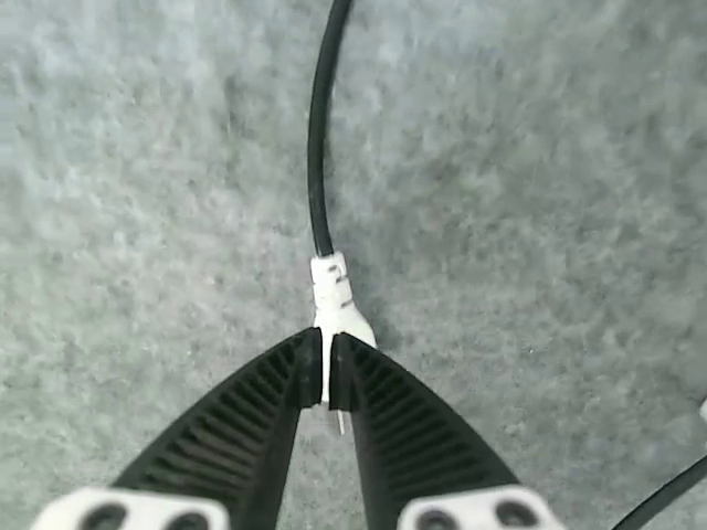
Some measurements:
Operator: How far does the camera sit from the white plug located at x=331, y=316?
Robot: ~14.4 cm
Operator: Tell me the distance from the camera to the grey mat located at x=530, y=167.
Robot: ~13.5 cm
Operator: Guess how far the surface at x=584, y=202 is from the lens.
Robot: ~13.8 cm
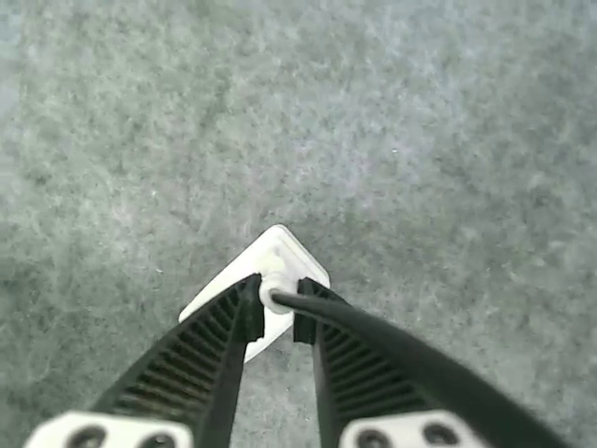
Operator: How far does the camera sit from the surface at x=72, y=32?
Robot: ~14.5 cm
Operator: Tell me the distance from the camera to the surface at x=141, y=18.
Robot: ~14.5 cm
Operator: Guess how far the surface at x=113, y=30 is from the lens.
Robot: ~14.5 cm
